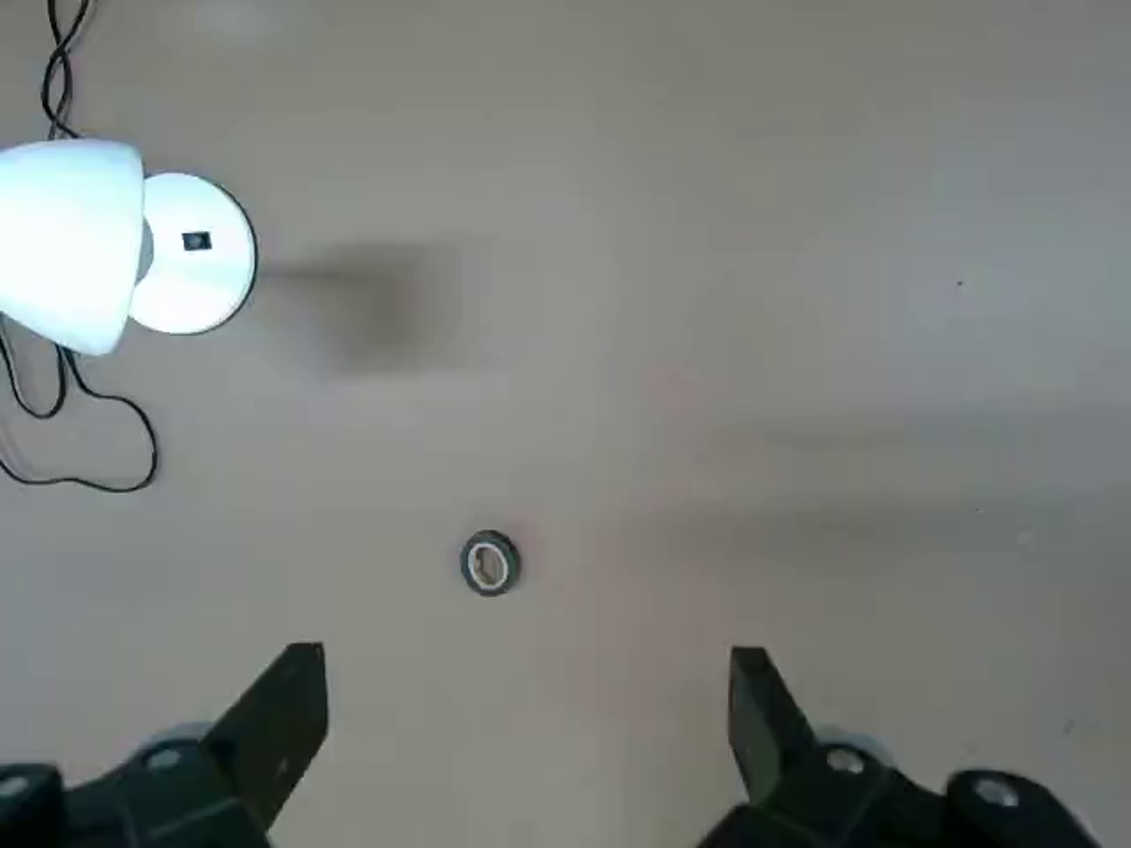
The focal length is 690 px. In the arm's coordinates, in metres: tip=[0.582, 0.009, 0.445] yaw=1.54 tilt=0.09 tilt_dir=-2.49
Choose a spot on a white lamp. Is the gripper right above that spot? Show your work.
White lamp: pixel (89, 246)
Where the gripper would land: (595, 461)
Offset right in the image: about -0.232 m
Offset up in the image: about 0.130 m
Image right, in the arm's axes = (cos(yaw), sin(yaw)) = (cos(1.54), sin(1.54)) = (0.031, 1.000)
Image up, in the arm's axes = (-sin(yaw), cos(yaw)) = (-1.000, 0.031)
Move = offset right * image right + offset up * image up = -0.232 * (0.031, 1.000) + 0.130 * (-1.000, 0.031) = (-0.137, -0.228) m
Target = tip + move = (0.582, 0.009) + (-0.137, -0.228) = (0.445, -0.219) m
Length of the move = sqrt((-0.137)^2 + (-0.228)^2) = 0.266 m
Lined up (within 0.02 m)? 0.266 >= 0.02, so no
